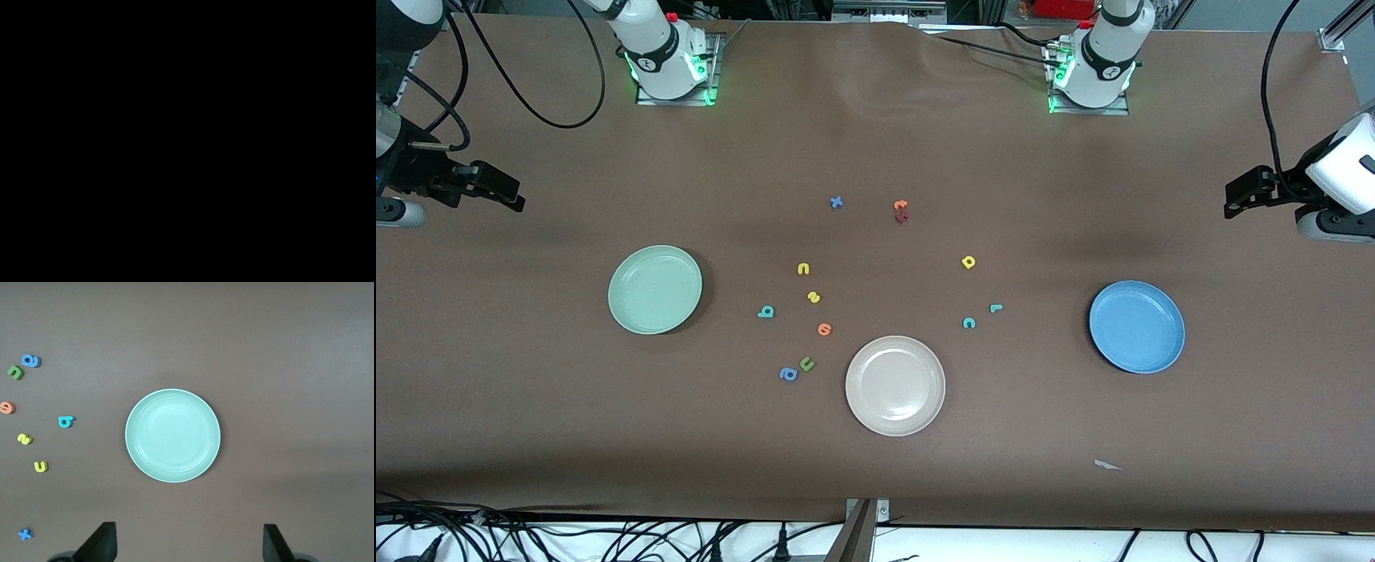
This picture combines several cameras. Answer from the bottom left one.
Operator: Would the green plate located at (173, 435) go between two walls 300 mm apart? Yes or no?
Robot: yes
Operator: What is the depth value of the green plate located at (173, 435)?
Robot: The green plate located at (173, 435) sits about 21.3 in away.
